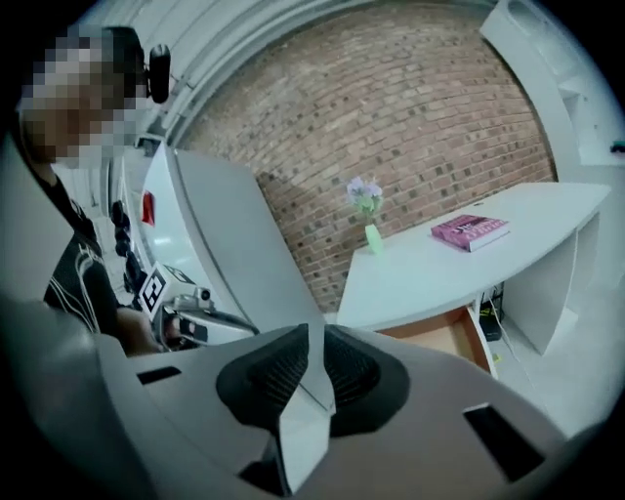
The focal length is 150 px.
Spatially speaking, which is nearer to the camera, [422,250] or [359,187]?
[422,250]

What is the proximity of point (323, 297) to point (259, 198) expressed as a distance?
813mm

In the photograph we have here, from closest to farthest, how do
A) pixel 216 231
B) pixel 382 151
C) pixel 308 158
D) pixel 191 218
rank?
pixel 191 218, pixel 216 231, pixel 382 151, pixel 308 158

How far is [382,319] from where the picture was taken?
279 mm

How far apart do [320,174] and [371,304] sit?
77.1cm

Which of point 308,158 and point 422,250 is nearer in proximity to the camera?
point 422,250

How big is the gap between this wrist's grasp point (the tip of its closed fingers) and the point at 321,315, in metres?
0.995

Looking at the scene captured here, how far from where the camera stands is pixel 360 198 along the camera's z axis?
1.960ft

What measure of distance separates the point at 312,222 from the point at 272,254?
32.7cm

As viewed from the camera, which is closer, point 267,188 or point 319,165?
point 319,165

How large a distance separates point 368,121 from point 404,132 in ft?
0.695

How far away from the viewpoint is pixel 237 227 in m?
0.622

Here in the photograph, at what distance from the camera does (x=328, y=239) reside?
929mm

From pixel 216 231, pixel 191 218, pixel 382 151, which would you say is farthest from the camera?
pixel 382 151

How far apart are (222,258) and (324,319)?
32.42 inches

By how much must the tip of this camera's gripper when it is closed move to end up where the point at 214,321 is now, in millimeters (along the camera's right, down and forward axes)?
(-113, 32, 40)

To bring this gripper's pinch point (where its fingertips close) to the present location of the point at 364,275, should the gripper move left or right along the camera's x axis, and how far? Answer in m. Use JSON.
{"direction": "right", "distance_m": 0.186}

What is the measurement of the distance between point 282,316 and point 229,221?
1.666ft

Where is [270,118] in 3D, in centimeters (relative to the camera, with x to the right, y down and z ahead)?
(-29.8, -91.2, 78.6)

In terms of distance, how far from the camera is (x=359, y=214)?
826 millimetres

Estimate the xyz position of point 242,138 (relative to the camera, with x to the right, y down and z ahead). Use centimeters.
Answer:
(-54.2, -85.4, 88.5)

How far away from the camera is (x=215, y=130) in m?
0.929

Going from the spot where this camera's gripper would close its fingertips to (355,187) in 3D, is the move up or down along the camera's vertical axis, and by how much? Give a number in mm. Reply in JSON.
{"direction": "up", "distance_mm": 319}

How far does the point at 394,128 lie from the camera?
61.9cm

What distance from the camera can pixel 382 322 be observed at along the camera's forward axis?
28.0 centimetres

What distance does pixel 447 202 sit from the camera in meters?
0.647

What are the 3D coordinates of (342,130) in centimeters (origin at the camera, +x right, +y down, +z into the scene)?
(16.1, -70.2, 70.5)
